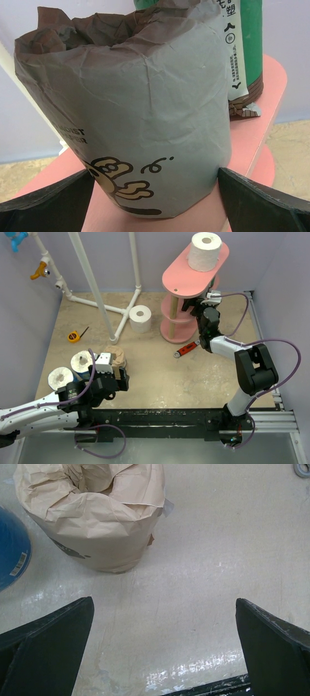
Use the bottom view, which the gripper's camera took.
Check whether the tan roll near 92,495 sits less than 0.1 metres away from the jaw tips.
yes
